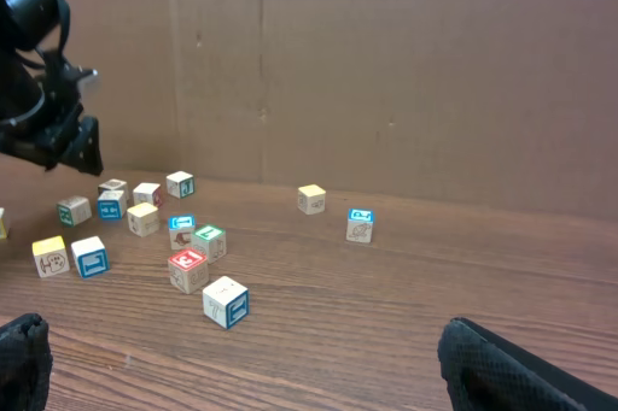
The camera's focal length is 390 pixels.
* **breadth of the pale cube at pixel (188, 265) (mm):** 37
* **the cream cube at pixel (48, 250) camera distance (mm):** 419
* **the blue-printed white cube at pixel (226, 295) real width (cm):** 4.3
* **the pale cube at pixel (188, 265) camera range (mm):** 393
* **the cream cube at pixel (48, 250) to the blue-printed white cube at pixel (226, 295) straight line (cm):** 21.0
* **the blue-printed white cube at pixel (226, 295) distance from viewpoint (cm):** 35.0
